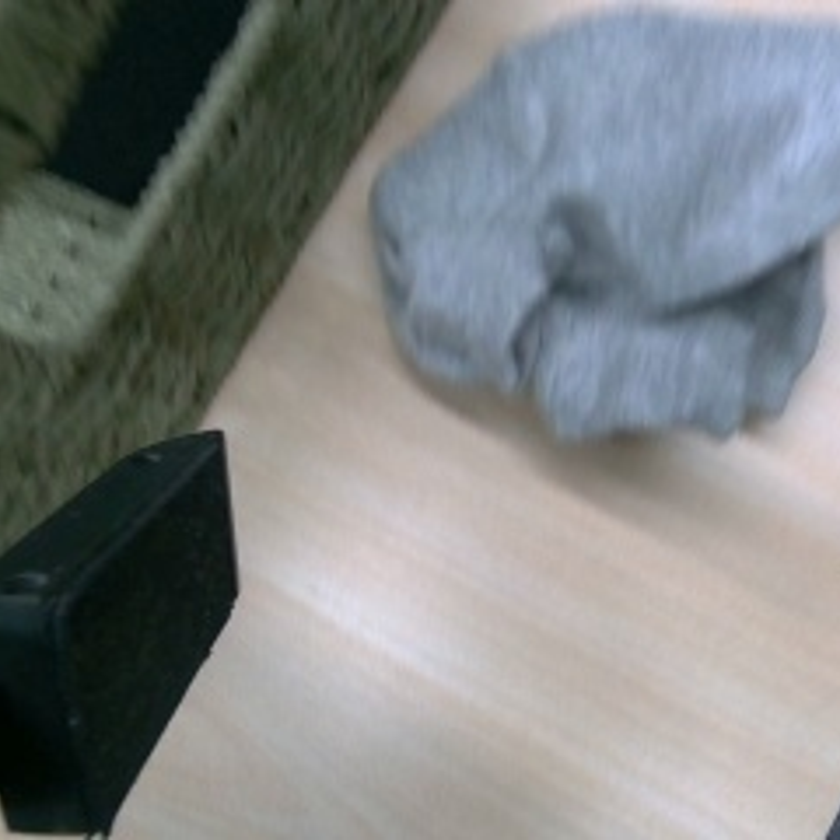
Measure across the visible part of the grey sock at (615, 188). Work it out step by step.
Physical size ≈ 10.2 cm
Edge pixels: (453, 111), (819, 285)
Size in pixels = √((819 - 453)² + (285 - 111)²) = 405 px
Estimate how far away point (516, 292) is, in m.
0.18
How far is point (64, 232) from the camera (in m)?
0.21
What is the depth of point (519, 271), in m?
0.18
